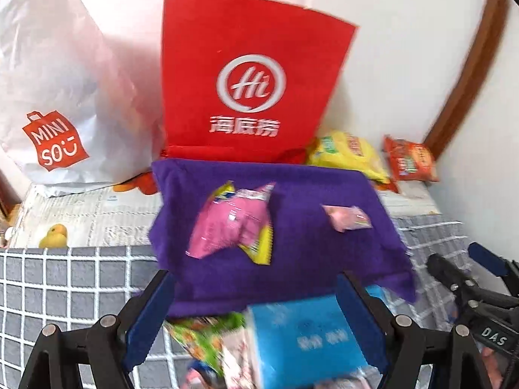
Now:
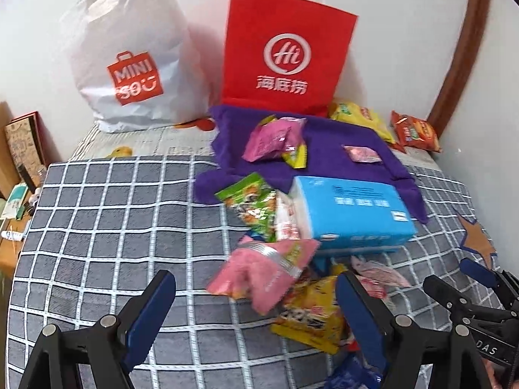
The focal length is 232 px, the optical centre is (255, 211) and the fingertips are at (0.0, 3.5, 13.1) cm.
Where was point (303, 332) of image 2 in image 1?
out of view
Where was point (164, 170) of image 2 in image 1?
[98, 270]
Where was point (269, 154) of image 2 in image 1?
[221, 248]
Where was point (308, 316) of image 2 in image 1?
out of view
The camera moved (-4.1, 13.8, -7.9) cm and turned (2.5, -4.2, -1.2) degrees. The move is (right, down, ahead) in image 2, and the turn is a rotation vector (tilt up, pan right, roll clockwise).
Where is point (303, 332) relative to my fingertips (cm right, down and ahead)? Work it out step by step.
Same point in image 1: out of view, so can't triangulate
Estimated depth: about 19.5 cm
Right of the camera: about 4.5 cm
Down from the camera: about 11.5 cm
Offset = (right, down, depth) - fingertips = (4.5, 11.5, 19.5) - (0.0, 3.5, 13.1) = (4.5, 8.0, 6.4) cm
Between the fingers? no
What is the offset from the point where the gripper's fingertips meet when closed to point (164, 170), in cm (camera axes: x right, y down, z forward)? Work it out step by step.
Same point in image 1: (98, 270)
Lens distortion: too large to triangulate
Estimated depth: about 31.4 cm
Right of the camera: about -13.2 cm
Down from the camera: about -6.0 cm
Offset = (right, down, depth) - fingertips = (-13.2, -6.0, 31.4) - (0.0, 3.5, 13.1) = (-13.2, -9.5, 18.3) cm
Between the fingers? no
